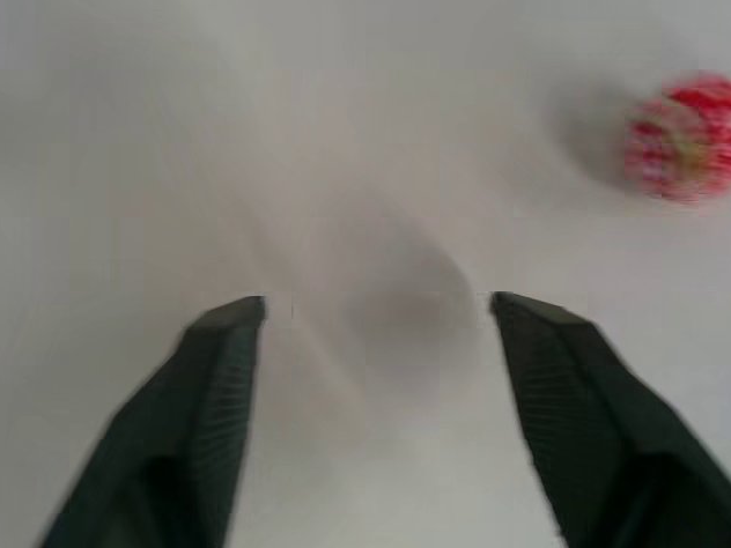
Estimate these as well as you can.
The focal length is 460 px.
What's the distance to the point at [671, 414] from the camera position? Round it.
Around 0.06 meters.

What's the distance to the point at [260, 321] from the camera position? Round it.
Around 0.09 meters.

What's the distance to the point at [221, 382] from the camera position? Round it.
Around 0.07 meters.

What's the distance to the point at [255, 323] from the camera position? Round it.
Around 0.09 meters.

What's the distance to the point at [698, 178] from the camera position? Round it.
Around 0.11 meters.

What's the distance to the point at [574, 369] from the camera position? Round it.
Around 0.07 meters.

